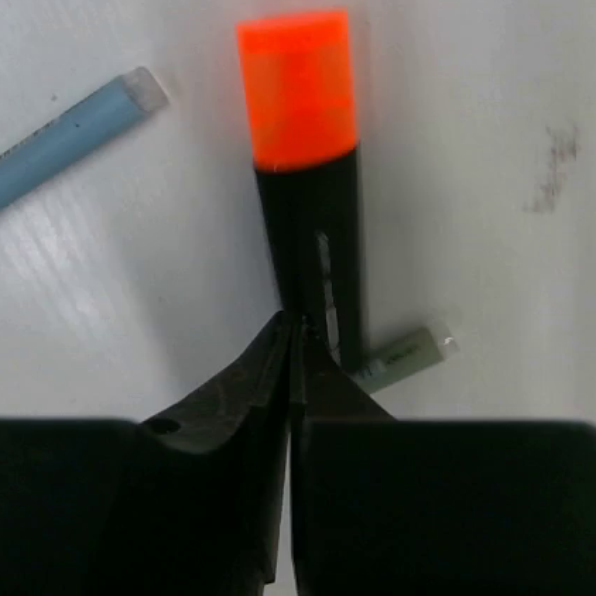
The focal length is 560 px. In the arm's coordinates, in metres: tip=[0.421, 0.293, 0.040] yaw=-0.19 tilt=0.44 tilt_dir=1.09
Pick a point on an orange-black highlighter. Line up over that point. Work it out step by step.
Orange-black highlighter: at (294, 55)
Where the gripper would land: (288, 300)
Offset right in the image ≈ 0.001 m
Offset up in the image ≈ 0.068 m
Image right, in the arm's axes = (cos(yaw), sin(yaw)) = (cos(-0.19), sin(-0.19)) = (0.982, -0.189)
Image up, in the arm's axes = (-sin(yaw), cos(yaw)) = (0.189, 0.982)
Move = offset right × image right + offset up × image up = 0.001 × (0.982, -0.189) + 0.068 × (0.189, 0.982) = (0.014, 0.067) m
New position = tip + move = (0.421, 0.293) + (0.014, 0.067) = (0.435, 0.360) m
Distance to move = √(0.014² + 0.067²) = 0.068 m
Lined up before moving (within 0.02 m)? 0.068 ≥ 0.02, so no
